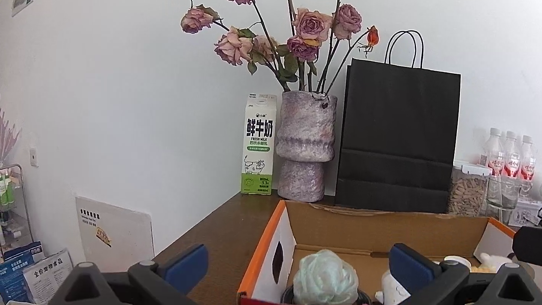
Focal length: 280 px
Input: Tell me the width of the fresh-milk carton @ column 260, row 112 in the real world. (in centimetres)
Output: I'd say 7.0 cm.
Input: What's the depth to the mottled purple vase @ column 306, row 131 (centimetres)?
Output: 59.2 cm from the camera.
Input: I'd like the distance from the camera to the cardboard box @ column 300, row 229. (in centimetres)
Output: Estimated at 39.6 cm.
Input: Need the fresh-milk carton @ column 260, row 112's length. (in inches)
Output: Approximately 9.1 in.
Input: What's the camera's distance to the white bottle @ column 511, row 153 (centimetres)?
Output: Close to 60.3 cm.
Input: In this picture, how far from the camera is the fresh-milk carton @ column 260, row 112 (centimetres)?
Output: The fresh-milk carton @ column 260, row 112 sits about 62.8 cm away.
